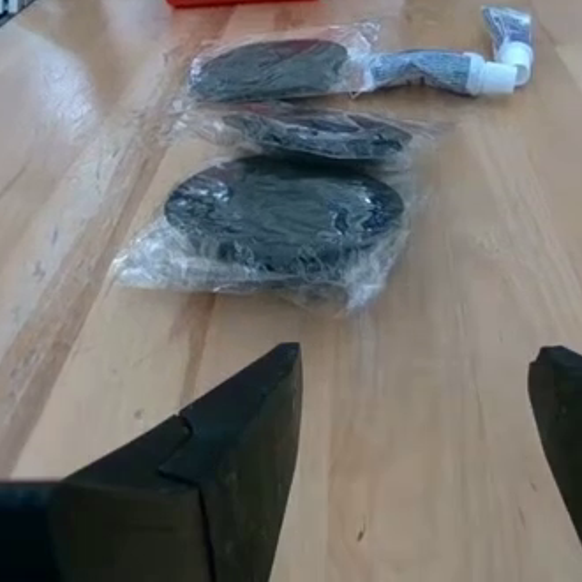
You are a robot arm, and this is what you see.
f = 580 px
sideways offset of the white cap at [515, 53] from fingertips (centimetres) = 8.2 to the right
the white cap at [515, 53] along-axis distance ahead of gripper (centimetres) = 26.8
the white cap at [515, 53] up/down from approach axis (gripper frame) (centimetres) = 5.5 up
